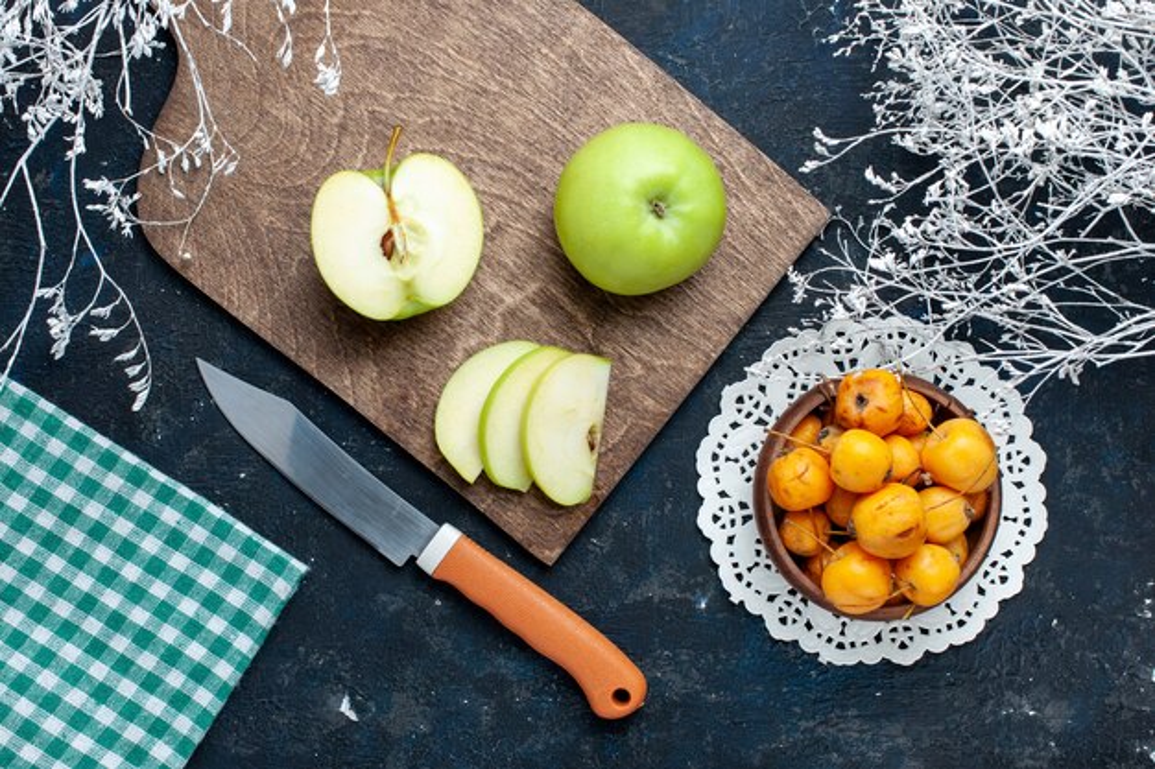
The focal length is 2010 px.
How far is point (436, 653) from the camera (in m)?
0.92
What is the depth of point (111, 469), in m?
0.90
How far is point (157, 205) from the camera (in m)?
0.89
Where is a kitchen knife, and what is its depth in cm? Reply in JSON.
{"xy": [427, 543], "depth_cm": 89.1}
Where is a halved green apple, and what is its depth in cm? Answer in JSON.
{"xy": [397, 235], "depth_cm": 84.8}
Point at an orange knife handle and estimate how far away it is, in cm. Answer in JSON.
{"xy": [539, 622], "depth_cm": 88.8}
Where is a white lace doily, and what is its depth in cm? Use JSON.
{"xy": [746, 445], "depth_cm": 90.5}
